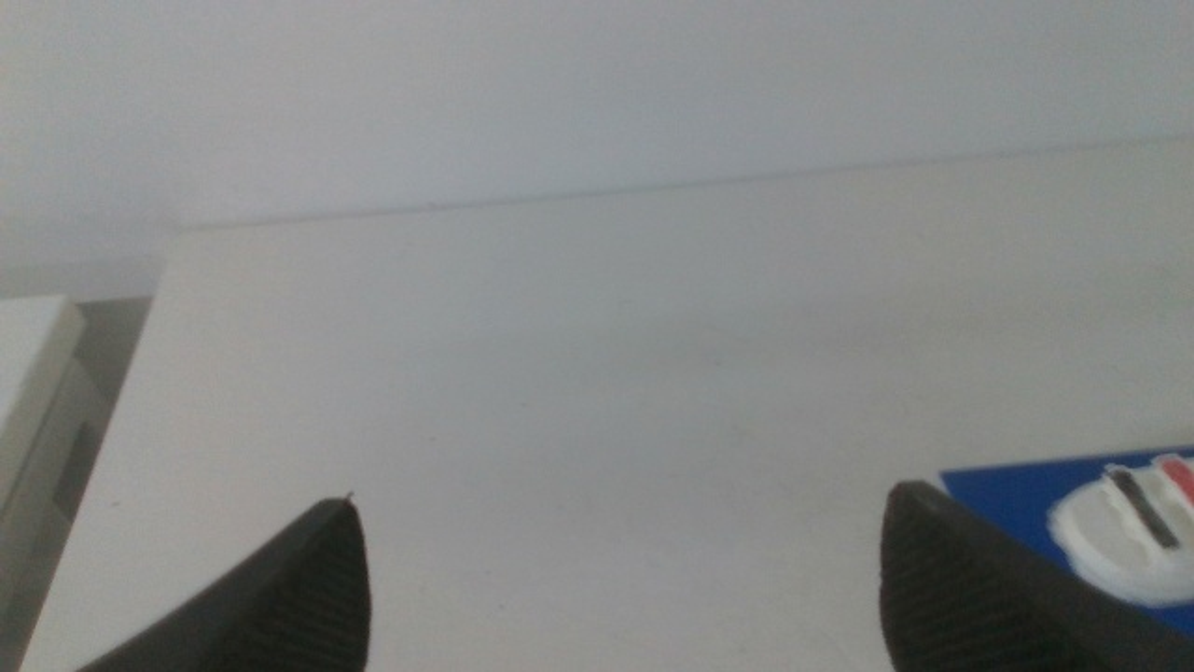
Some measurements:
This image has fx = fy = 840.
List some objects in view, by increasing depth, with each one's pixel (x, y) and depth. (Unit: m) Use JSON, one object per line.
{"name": "black marker", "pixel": [1124, 478], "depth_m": 0.379}
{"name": "blue mat", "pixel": [1017, 499], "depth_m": 0.405}

